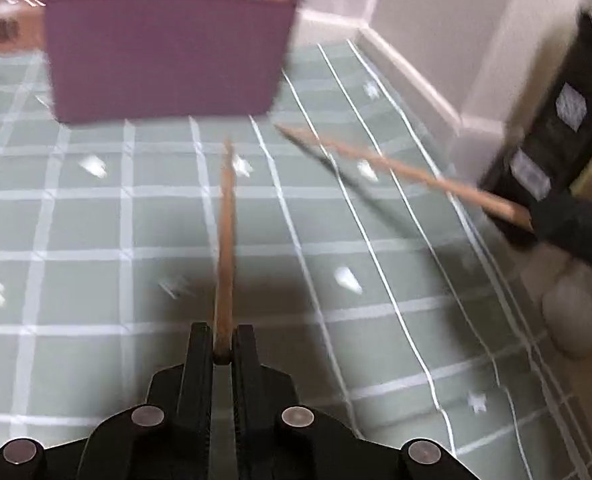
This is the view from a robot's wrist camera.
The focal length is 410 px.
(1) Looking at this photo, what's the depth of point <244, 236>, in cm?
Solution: about 24.1 cm
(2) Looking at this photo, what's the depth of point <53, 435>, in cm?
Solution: about 13.6 cm
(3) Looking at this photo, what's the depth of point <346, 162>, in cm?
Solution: about 31.6 cm
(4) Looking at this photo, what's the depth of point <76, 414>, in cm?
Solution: about 14.6 cm
